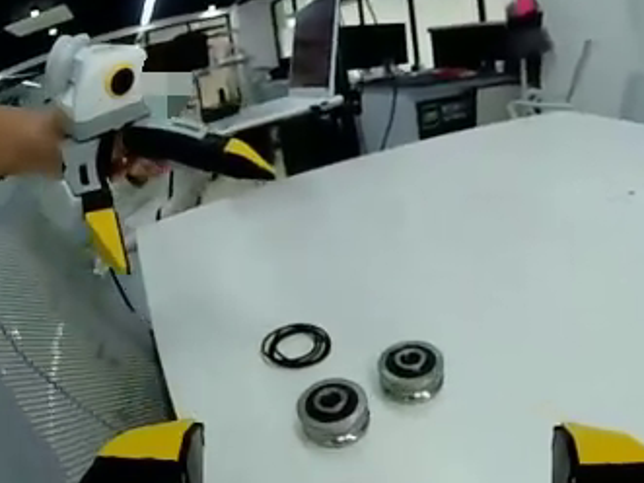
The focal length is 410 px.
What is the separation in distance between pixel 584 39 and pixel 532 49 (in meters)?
0.343

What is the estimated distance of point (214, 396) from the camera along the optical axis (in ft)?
0.870

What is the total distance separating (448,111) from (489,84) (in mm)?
297

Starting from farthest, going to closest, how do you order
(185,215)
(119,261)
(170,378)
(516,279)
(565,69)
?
(565,69) → (185,215) → (516,279) → (170,378) → (119,261)

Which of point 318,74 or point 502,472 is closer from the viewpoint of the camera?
point 502,472

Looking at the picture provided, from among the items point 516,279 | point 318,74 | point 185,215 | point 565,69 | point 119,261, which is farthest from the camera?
point 565,69

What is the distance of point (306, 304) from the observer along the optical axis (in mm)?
348

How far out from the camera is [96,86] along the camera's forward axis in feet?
0.809

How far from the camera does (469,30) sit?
2.477 meters

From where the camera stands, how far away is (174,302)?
0.382m

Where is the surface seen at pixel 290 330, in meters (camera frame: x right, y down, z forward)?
(-0.025, 0.069, 0.318)

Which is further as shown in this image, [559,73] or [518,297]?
[559,73]

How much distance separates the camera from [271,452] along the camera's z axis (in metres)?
0.218

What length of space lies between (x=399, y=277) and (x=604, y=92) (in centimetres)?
206.3

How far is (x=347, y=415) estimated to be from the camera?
0.212 meters

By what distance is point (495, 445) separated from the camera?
7.54 inches

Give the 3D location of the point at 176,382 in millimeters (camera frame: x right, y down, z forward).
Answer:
(-110, 104, 281)

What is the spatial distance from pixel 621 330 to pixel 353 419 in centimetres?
20.4

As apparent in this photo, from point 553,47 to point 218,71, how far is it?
9.406 feet

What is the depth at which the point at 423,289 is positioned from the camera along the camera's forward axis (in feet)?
1.114

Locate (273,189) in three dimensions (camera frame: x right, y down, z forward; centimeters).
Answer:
(-7.7, -8.0, 63.9)

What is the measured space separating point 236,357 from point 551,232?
329 millimetres

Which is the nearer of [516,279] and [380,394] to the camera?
[380,394]
